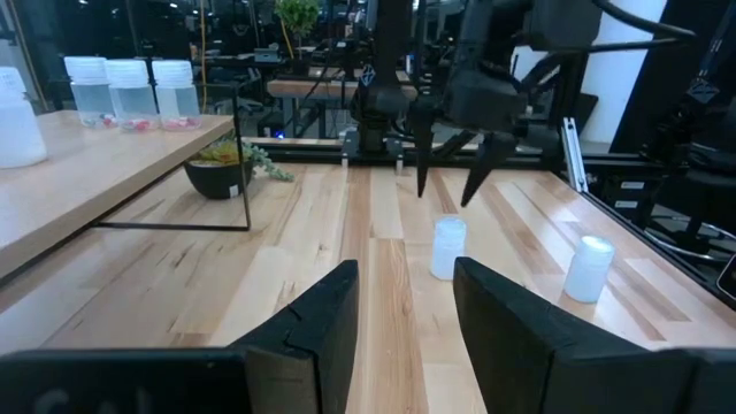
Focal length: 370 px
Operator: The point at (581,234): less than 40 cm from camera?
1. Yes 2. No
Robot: 2.
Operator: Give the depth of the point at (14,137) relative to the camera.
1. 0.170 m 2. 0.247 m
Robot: 2.
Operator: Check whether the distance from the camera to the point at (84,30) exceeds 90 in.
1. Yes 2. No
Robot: 1.
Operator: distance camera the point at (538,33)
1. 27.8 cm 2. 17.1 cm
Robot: 1.
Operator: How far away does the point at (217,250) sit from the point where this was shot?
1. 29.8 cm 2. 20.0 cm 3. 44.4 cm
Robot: 3.
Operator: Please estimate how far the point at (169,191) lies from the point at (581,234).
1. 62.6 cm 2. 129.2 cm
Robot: 1.
